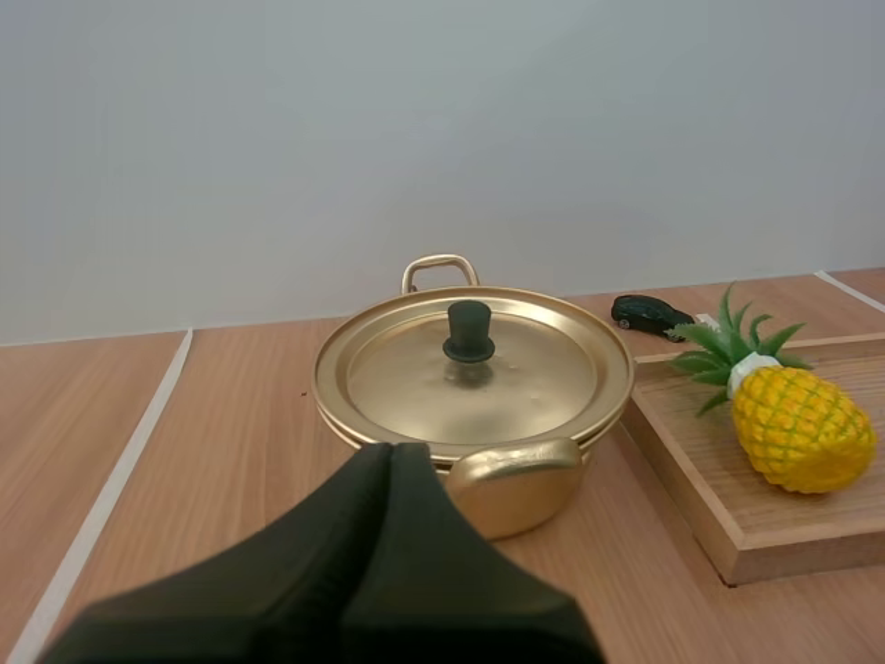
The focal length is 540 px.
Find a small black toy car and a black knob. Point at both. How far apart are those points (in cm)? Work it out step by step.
Small black toy car: pixel (634, 311), depth ≈ 45.2 cm
Black knob: pixel (468, 345), depth ≈ 28.2 cm
Gap in the image plane ≈ 14.6 cm
Depth gap = 45.2 − 28.2 = 17.0 cm
Straight-line distance = √(gap in the image plane² + depth gap²) = √(14.6² + 17.0²) = 22.4 cm
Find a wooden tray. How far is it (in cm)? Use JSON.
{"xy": [761, 531], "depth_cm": 26.5}
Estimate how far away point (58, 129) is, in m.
0.390
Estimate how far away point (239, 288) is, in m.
0.472
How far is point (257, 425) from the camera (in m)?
0.362
